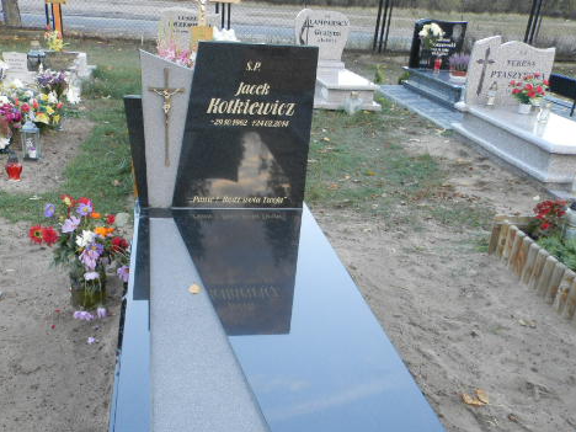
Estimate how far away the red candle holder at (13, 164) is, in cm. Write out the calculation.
Edge pixels: (14, 151), (10, 180)
True size ≈ 19.9 cm
Size in the image = √((14 − 10)² + (180 − 151)²) = 29 px
Focal length ≈ 570 px
Distance from the camera = focal length × true size / size in the image = 570 × 19.9 / 29 = 391.1 cm
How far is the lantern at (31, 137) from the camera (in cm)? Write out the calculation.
Edge pixels: (29, 120), (31, 160)
True size ≈ 32.2 cm
Size in the image = √((31 − 29)² + (160 − 120)²) = 40 px
Distance from the camera = focal length × true size / size in the image = 570 × 32.2 / 40 = 458.9 cm
